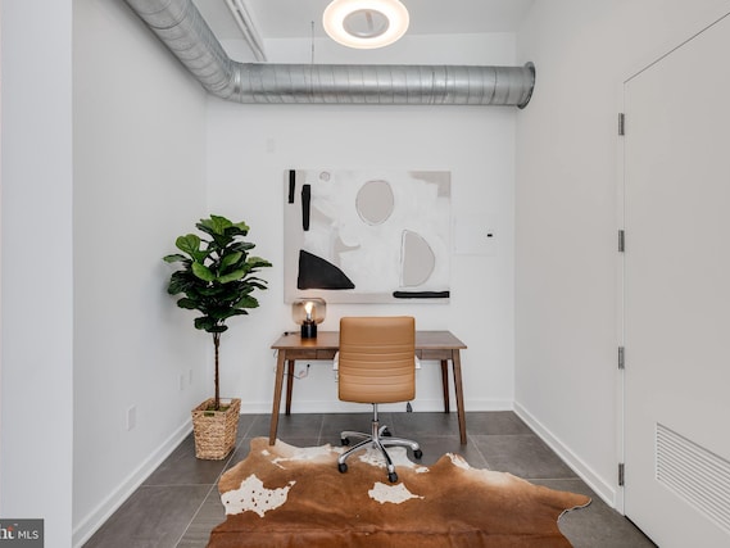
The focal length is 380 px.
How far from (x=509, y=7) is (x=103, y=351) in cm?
382

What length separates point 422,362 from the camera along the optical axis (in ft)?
11.6

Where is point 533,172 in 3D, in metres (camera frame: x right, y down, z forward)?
(1.38, -0.83, 3.15)

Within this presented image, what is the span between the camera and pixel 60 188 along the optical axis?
91 cm

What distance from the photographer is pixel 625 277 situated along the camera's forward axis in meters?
2.04

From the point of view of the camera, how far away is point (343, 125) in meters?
3.53

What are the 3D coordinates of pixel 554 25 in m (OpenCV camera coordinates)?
(1.37, -1.80, 2.77)

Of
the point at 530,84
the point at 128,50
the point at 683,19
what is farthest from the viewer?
the point at 530,84

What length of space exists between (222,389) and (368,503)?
1.94 metres

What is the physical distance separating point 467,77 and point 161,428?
354 cm

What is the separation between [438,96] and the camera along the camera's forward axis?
10.4 ft

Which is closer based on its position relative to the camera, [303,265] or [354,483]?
[354,483]

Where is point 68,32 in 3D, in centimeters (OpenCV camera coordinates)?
(-70, -57, 91)

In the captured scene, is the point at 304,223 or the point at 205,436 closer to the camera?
the point at 205,436

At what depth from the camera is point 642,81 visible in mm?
1918

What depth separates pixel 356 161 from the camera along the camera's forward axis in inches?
140

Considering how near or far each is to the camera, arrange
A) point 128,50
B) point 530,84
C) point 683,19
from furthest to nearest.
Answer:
point 530,84 > point 128,50 > point 683,19

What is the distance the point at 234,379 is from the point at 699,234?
135 inches

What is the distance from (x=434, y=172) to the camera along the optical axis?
139 inches

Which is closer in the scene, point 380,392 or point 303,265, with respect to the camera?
point 380,392

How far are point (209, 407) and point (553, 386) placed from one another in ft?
8.26

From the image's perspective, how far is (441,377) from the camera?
3560mm

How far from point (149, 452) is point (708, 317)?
3.15m
